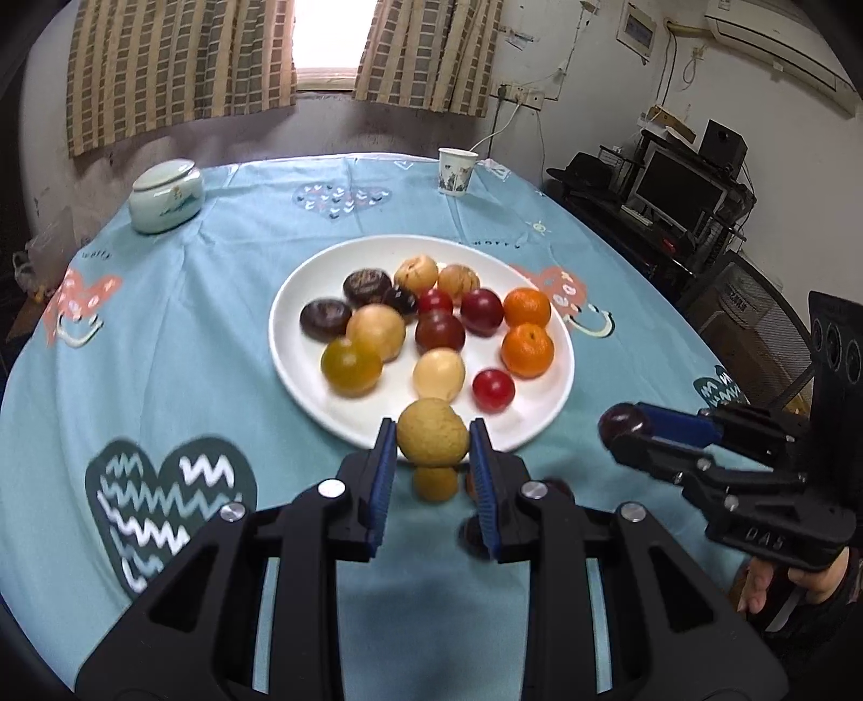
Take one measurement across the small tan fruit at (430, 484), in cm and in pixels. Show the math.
Actual span ≈ 2.6 cm
Endpoints: (413, 484), (458, 485)
Span in the image = √((458 - 413)² + (485 - 484)²) = 45 px
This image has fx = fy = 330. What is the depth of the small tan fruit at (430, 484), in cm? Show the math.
Depth = focal length × actual span / span in the image = 330 × 2.6 / 45 = 19.1 cm
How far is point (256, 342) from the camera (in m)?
0.25
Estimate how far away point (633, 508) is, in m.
0.06
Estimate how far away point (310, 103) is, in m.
0.84
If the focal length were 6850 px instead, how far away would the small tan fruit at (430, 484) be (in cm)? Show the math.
Depth = focal length × actual span / span in the image = 6850 × 2.6 / 45 = 395.8 cm
